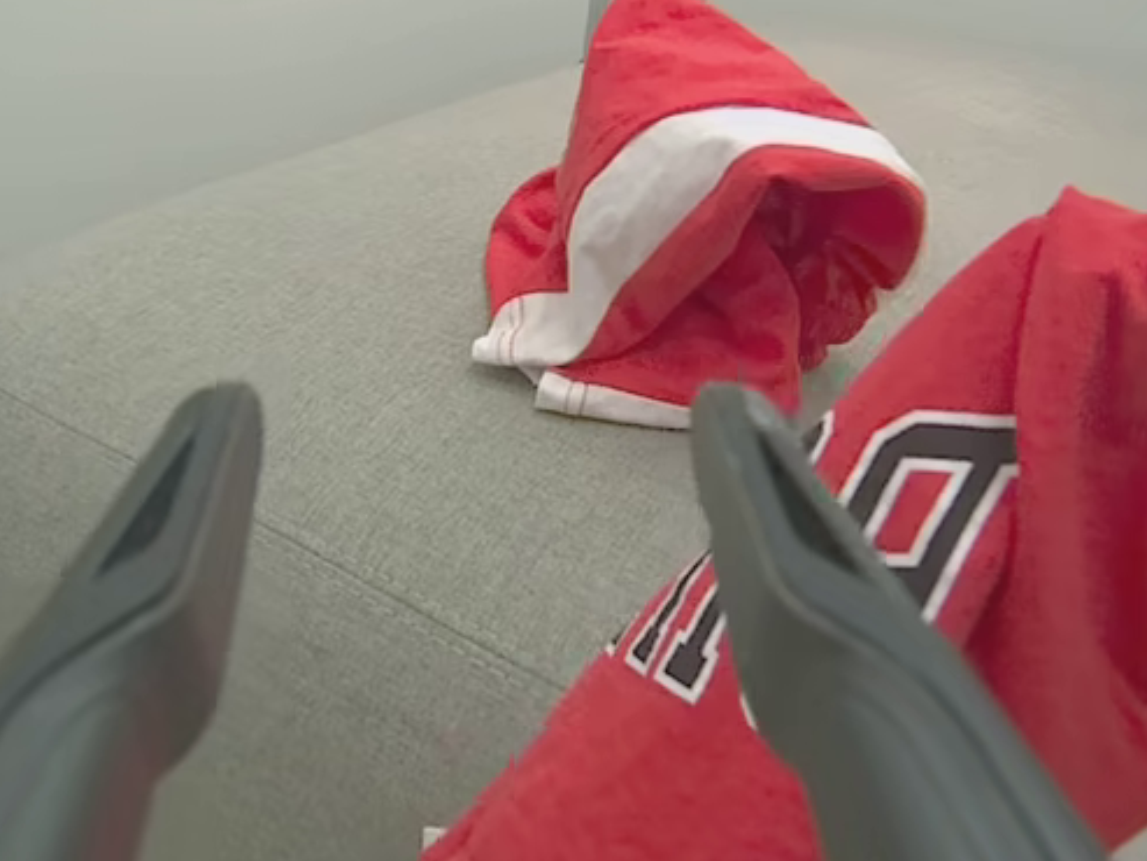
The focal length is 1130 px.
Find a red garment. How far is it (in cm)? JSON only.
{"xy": [694, 252], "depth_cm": 36.6}
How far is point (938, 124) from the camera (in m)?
0.76
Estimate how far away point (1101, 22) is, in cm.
125.9
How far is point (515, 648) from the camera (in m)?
0.33
